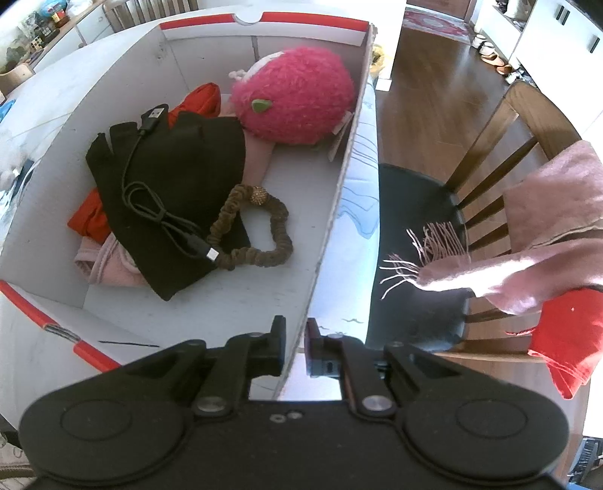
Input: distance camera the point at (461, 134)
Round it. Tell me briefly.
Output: The point at (461, 134) appears at a camera distance of 46in.
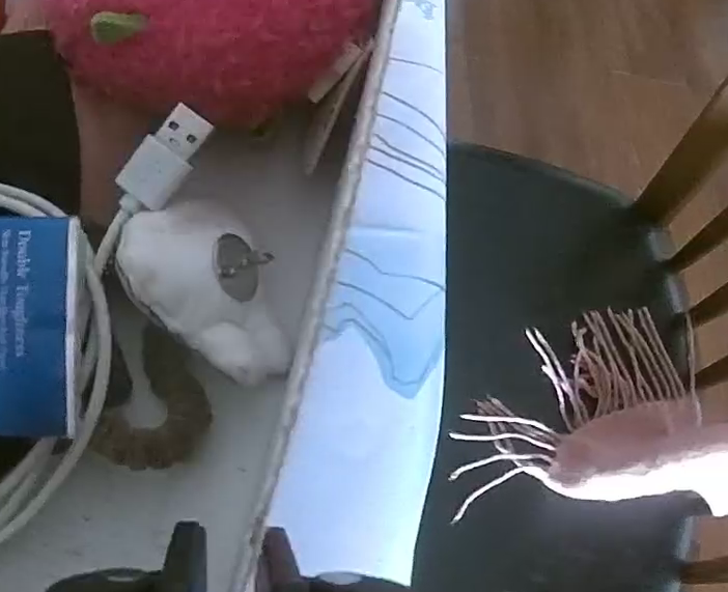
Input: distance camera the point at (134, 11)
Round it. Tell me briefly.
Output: The point at (134, 11) appears at a camera distance of 7in.
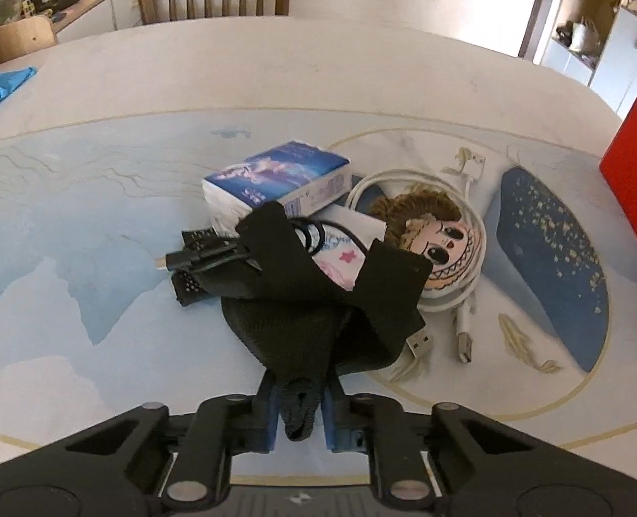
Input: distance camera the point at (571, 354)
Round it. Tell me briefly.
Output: The point at (571, 354) appears at a camera distance of 8in.
